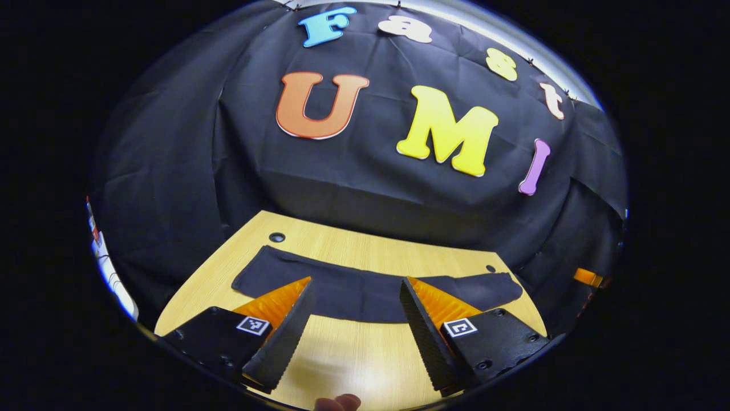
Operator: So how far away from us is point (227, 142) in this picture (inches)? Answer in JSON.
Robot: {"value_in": 20.9}
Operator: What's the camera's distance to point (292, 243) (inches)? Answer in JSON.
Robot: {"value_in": 20.8}
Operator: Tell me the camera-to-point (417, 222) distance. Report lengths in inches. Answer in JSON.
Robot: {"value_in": 27.3}
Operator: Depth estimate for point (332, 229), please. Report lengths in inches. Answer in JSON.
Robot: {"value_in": 26.8}
